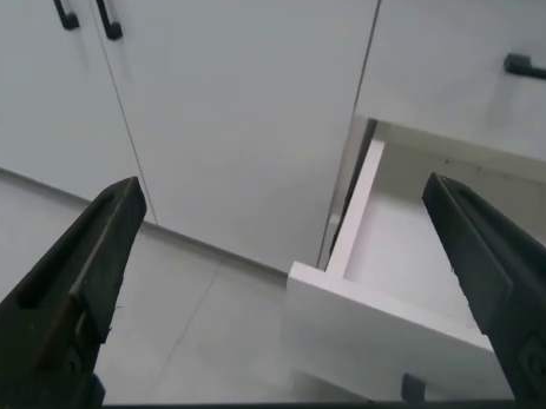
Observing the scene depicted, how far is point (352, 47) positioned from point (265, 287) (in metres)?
0.575

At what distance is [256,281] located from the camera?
87.4cm

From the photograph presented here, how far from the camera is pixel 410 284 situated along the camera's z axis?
522mm

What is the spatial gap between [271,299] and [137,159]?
41.0cm

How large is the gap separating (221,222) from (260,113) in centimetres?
27.9

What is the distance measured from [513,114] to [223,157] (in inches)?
15.40

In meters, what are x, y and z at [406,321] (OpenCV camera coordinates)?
(0.109, 0.097, 0.325)

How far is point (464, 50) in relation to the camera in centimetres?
38.9

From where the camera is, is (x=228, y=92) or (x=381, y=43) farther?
(x=228, y=92)

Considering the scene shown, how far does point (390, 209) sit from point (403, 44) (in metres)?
0.266

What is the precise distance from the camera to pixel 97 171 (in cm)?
77.3

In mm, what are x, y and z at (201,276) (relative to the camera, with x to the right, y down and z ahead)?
(-169, 164, 877)

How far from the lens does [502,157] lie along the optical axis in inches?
25.21

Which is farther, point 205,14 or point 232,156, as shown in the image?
point 232,156

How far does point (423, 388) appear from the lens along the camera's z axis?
1.239 ft

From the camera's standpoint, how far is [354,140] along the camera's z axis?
514mm

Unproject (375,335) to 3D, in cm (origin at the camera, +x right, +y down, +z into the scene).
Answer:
(9.2, 11.9, 35.5)

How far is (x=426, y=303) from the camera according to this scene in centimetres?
50.7

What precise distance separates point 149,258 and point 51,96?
41.2 cm

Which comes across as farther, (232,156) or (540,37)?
(232,156)

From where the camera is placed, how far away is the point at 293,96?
0.493 m

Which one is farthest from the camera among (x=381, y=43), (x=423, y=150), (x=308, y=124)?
(x=423, y=150)

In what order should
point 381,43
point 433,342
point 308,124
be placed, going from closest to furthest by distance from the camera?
point 433,342
point 381,43
point 308,124
